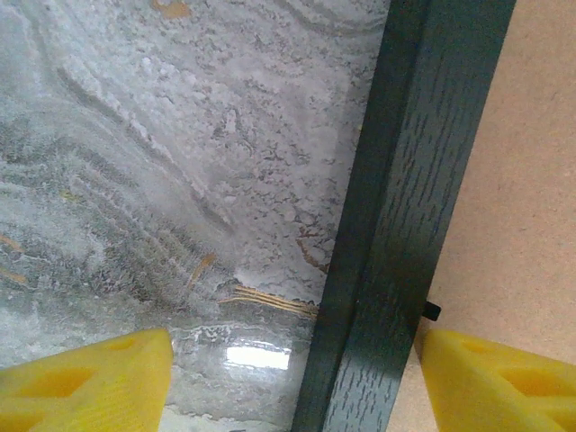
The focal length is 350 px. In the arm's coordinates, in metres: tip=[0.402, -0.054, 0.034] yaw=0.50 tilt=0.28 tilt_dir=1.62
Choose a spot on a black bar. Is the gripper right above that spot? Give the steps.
Black bar: at (441, 47)
Spot straight below the gripper: (290, 318)
Gap right in the image ≈ 0.029 m
Gap up in the image ≈ 0.072 m
Image right, in the arm's axes = (cos(yaw), sin(yaw)) = (cos(0.50), sin(0.50)) = (0.878, 0.479)
Image up, in the arm's axes = (-sin(yaw), cos(yaw)) = (-0.479, 0.878)
Move = gap right × image right + gap up × image up = 0.029 × (0.878, 0.479) + 0.072 × (-0.479, 0.878) = (-0.009, 0.077) m
Target = tip + move = (0.402, -0.054) + (-0.009, 0.077) = (0.393, 0.023) m
Distance to move = √((-0.009)² + 0.077²) = 0.078 m
Lined up (within 0.02 m)? 0.078 ≥ 0.02, so no
